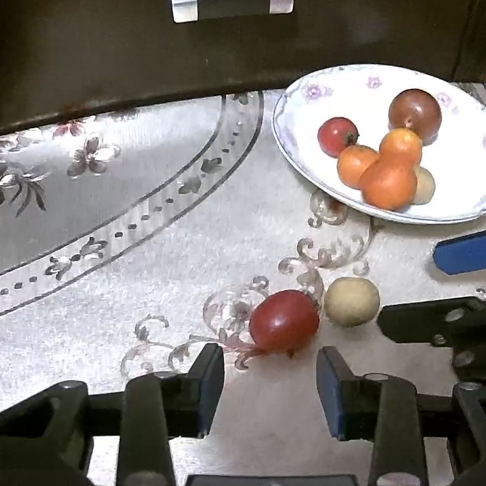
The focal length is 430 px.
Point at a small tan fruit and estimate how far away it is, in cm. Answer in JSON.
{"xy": [351, 300], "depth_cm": 21.3}
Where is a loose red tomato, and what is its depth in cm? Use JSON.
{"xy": [285, 321], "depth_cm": 20.2}
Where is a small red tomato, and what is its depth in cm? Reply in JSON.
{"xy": [337, 135], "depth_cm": 28.0}
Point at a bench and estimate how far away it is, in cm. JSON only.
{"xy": [65, 224], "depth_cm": 26.2}
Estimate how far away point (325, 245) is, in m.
0.259
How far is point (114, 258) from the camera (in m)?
0.247
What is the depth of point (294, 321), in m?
0.203
